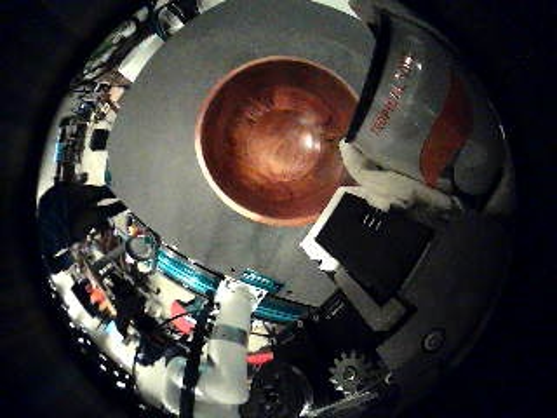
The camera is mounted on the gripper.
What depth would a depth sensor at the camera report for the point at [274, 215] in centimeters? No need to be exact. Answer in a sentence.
The point at [274, 215] has a depth from the camera of 13 cm.
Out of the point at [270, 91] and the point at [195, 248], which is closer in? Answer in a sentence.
The nearer to the camera, of the point at [270, 91] and the point at [195, 248], is the point at [270, 91].
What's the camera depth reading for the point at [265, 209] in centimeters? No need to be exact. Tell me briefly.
The point at [265, 209] is at a depth of 14 cm.
